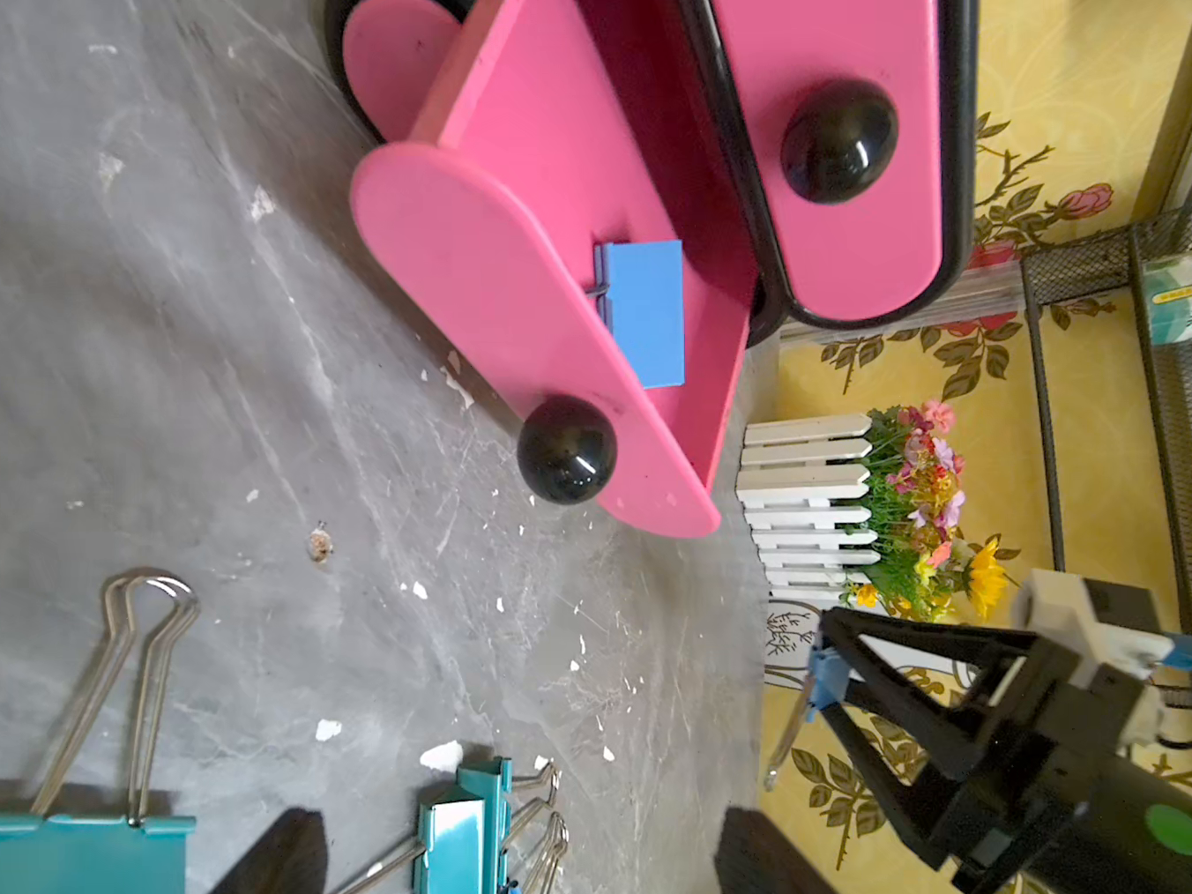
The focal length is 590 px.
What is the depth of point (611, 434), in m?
0.175
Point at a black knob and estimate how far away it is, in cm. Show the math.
Location: (840, 137)
Endpoints: (793, 118), (886, 165)
Size in pixels = √((886 − 793)² + (165 − 118)²) = 104 px
True size ≈ 3.0 cm
Depth = focal length × true size ÷ size in pixels = 590 × 3.0 ÷ 104 = 17.0 cm
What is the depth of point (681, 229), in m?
0.269
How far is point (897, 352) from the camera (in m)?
0.803
